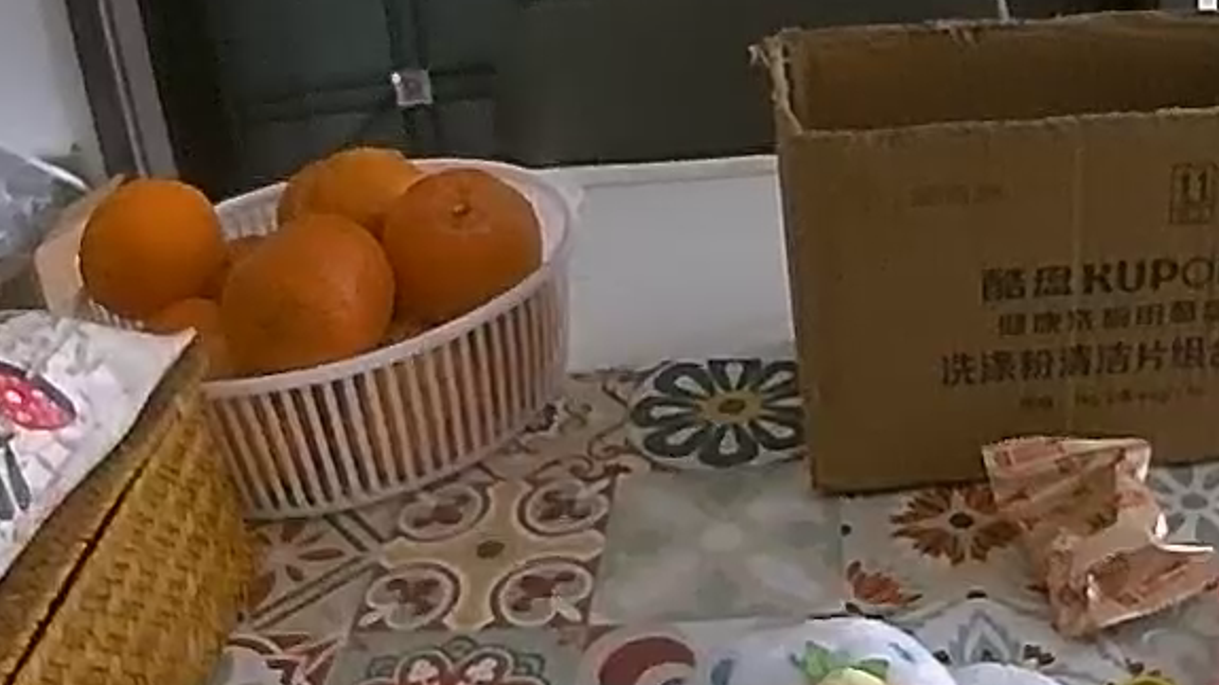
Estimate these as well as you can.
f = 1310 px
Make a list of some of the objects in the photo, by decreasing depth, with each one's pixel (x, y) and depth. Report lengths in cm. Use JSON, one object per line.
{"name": "orange fruit", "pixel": [151, 247], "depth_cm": 57.4}
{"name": "orange fruit", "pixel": [361, 185], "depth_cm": 56.5}
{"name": "orange fruit", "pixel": [456, 240], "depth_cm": 52.5}
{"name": "white plastic basket", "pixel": [386, 423], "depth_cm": 51.6}
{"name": "orange fruit", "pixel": [321, 289], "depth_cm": 48.6}

